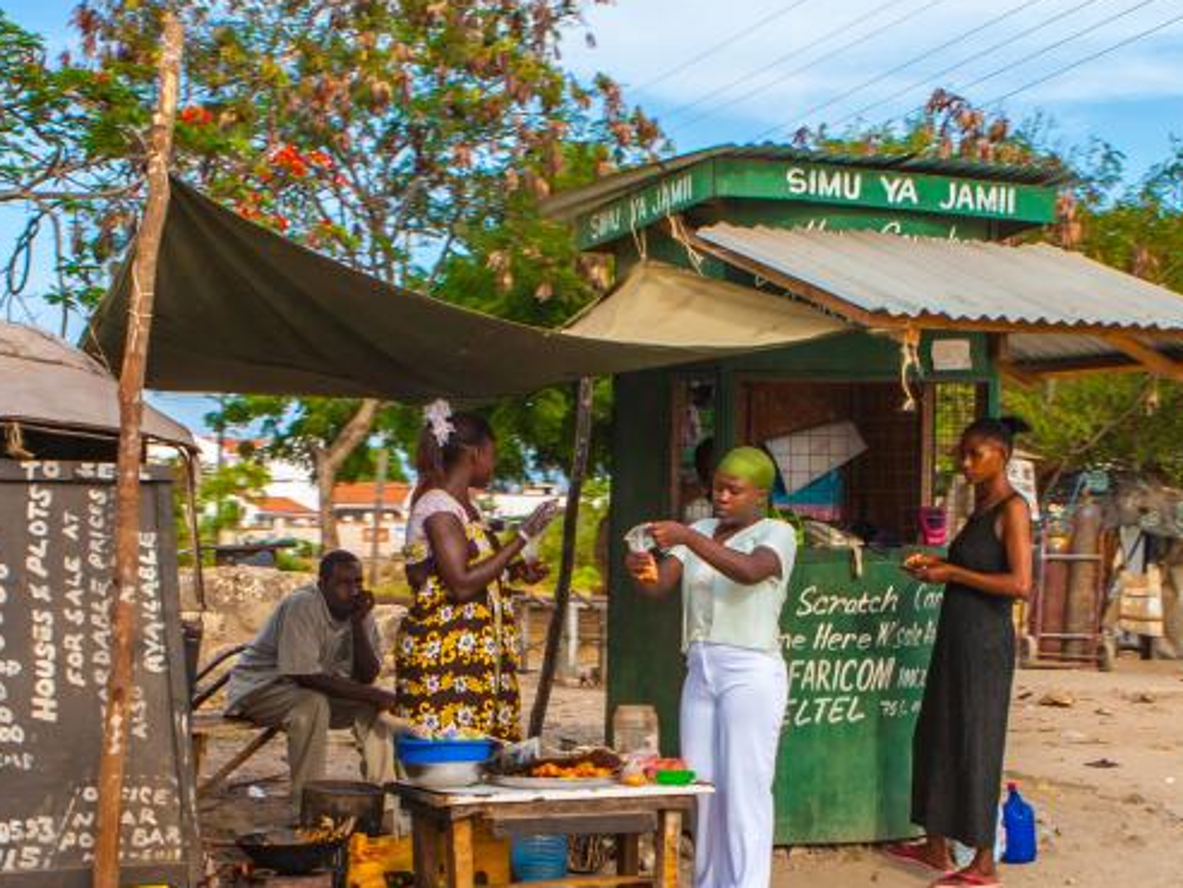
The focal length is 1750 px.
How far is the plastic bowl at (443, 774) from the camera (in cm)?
563.7
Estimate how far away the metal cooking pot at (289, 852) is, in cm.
563.3
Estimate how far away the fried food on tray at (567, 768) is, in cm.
589.1
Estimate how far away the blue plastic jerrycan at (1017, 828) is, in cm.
709.8
